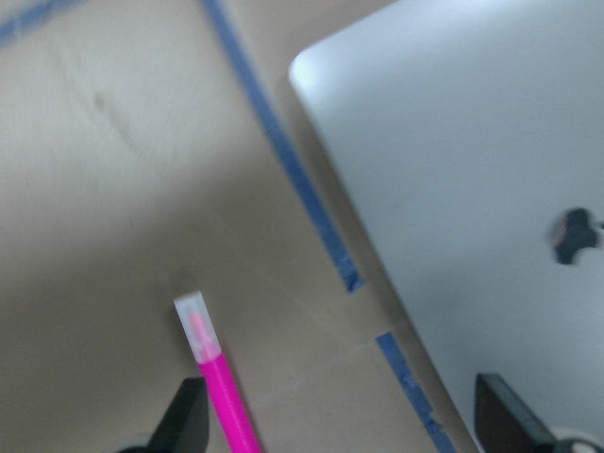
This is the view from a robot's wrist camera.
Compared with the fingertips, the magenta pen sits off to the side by 0.076 metres to the left.
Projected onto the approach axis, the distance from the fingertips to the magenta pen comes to 0.085 metres.
